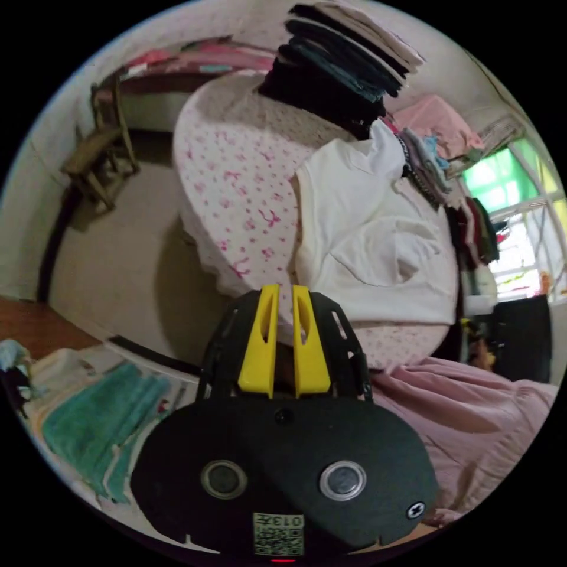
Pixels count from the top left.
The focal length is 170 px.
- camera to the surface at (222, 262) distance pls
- Approx. 22.5 centimetres
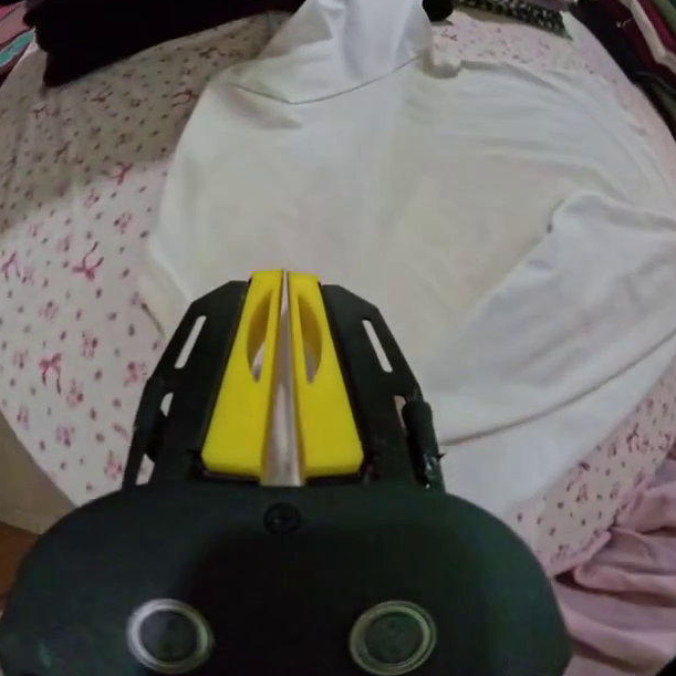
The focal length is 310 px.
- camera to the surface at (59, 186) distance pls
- Approx. 20.2 centimetres
